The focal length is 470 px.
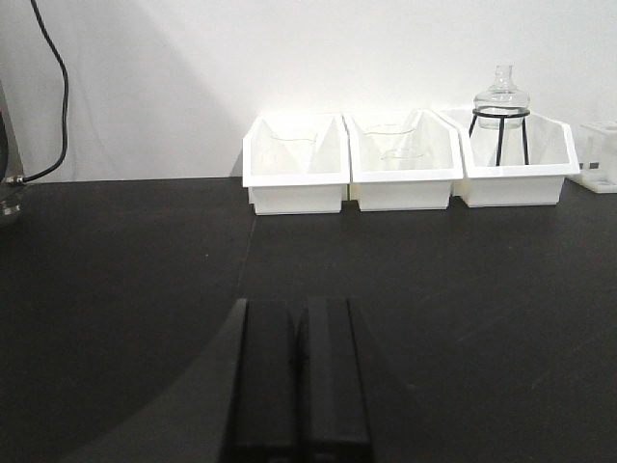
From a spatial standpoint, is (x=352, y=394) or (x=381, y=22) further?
(x=381, y=22)

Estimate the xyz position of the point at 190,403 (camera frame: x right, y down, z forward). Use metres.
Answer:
(-0.017, 0.031, 0.077)

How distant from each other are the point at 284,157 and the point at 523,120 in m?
0.381

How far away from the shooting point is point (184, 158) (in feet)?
2.972

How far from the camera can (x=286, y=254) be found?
595mm

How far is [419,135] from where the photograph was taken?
81.3cm

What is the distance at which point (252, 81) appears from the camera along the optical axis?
2.788ft

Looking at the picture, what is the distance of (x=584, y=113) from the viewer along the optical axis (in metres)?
0.859

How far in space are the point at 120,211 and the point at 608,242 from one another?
0.683m

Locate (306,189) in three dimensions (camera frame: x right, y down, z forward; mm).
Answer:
(14, -31, 693)

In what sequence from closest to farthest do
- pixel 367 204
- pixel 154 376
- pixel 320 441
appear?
pixel 320 441 → pixel 154 376 → pixel 367 204

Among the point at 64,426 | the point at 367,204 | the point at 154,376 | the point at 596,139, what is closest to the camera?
the point at 64,426

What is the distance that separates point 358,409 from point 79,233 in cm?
68.7

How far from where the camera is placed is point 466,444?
1.038 ft

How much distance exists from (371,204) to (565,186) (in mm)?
329

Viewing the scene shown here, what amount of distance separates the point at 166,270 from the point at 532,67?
697mm

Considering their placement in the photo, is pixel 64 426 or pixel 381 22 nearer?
pixel 64 426

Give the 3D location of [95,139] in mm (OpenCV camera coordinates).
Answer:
(-374, -133, 895)

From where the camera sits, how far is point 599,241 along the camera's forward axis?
58.5 cm

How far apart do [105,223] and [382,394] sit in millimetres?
703

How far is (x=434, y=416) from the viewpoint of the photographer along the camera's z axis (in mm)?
338

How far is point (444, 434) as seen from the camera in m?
0.325

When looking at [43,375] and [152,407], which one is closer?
[152,407]
